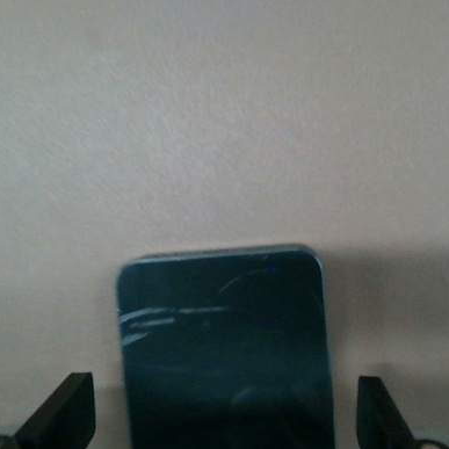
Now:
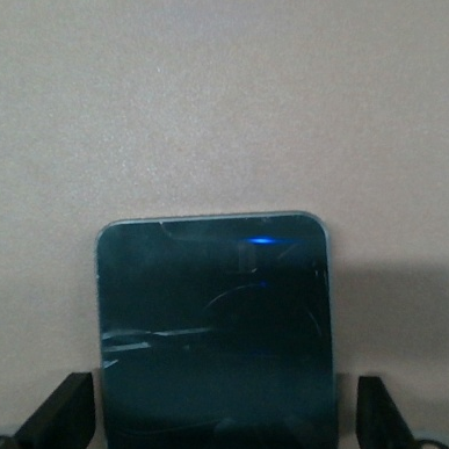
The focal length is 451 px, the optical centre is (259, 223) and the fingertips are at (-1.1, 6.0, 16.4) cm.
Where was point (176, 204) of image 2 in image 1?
[186, 239]
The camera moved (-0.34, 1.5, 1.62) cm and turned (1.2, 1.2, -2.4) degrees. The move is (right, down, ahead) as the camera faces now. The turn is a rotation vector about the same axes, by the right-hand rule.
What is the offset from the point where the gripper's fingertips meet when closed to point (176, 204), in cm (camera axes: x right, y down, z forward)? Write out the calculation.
Match in image 1: (186, 239)
Lens distortion: small
Corrected for the turn = (186, 239) rotated by (-1.2, -1.2, 2.4) degrees = (175, 245)
Disparity in y = 245 − 204 = 41 px
Pixels from centre = 245 − 223 = 22 px
Depth = (focal length × move down − pixels from centre × move ahead) / disparity = (451 × 1.5 − 22 × 1.62) / 41 = (676.5 − 35.64) / 41 = 640.86 / 41 = 15.6 cm
Right of the camera = (x − centre x) × depth / focal length = (176 − 259) × 15.6 / 451 = -2.9 cm
Down from the camera = (y − centre y) × depth / focal length = (204 − 223) × 15.6 / 451 = -0.7 cm
From the fingertips = (right, down, depth) − fingertips = (-2.9, -0.7, 15.6) − (-1.1, 6.0, 16.4) = (-1.8, -6.7, -0.8) cm
Between the fingers? no
